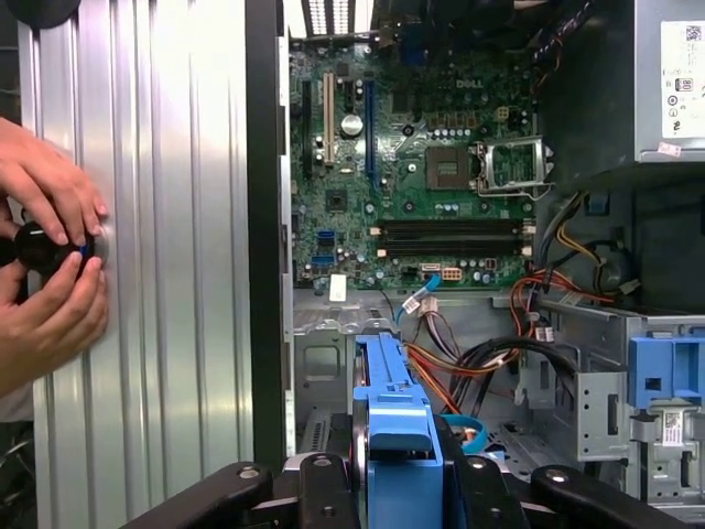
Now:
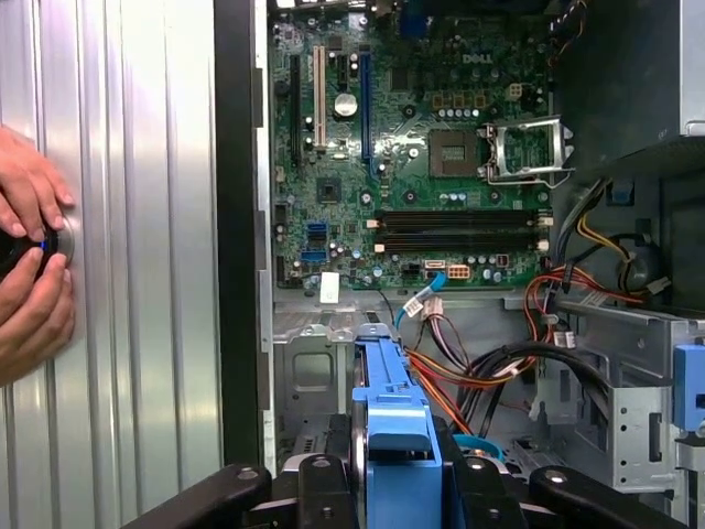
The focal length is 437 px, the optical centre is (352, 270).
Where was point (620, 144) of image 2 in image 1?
[590, 165]
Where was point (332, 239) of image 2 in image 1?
[339, 245]
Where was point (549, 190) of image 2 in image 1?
[532, 201]
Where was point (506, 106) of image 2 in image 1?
[494, 126]
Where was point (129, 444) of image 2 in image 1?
[156, 427]
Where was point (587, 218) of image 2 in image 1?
[566, 227]
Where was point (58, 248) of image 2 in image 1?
[95, 252]
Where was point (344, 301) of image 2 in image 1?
[350, 299]
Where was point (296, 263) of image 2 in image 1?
[307, 266]
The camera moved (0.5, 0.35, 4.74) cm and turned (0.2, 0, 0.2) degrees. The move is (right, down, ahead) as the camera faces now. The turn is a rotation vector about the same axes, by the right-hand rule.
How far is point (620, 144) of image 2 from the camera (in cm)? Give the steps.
In image 1: (590, 165)
Lens distortion: small
Without the rotation = (590, 165) rotated by (-0.2, 0, -0.2) degrees = (589, 166)
Parallax in x = 589 - 620 = -31 px
Pixels from centre = 589 - 352 = 237 px
Depth = (focal length · move right - pixels from centre · move ahead) / parallax = (437 · 0.5 - 237 · 4.74) / (-31) = (218.5 - 1123.38) / (-31) = -904.88 / (-31) = 29.2 cm
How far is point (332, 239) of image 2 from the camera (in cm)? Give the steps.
In image 1: (339, 245)
Lens distortion: small
Without the rotation = (339, 245) rotated by (-0.2, 0, -0.2) degrees = (339, 247)
Parallax in y = 247 - 239 = 8 px, too small to triangulate
Depth by eye ≈ 38.3 cm
